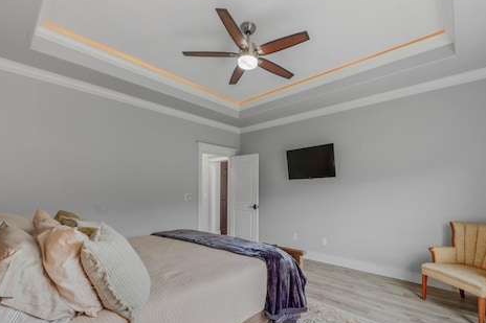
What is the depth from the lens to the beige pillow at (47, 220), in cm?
169.5
